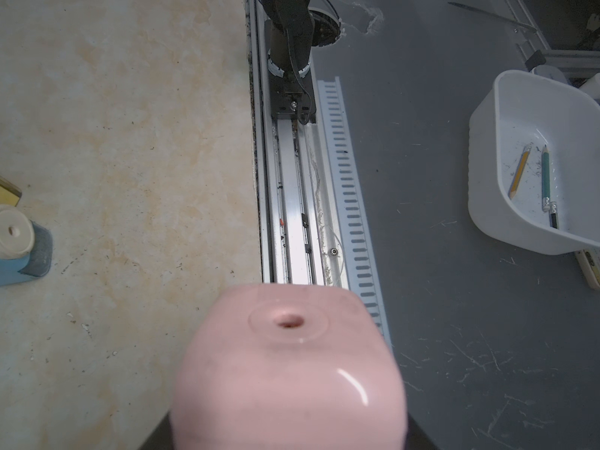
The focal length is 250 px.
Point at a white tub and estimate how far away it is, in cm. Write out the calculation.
Location: (533, 110)
Endpoints: (549, 79), (549, 254)
Span in pixels = 254 - 79 = 175 px
Physical span ≈ 25.9 cm
Depth = focal length × physical span / span in pixels = 250 × 25.9 / 175 = 37.0 cm
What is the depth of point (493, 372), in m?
0.30
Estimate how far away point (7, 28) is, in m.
0.38
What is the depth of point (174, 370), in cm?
27.7
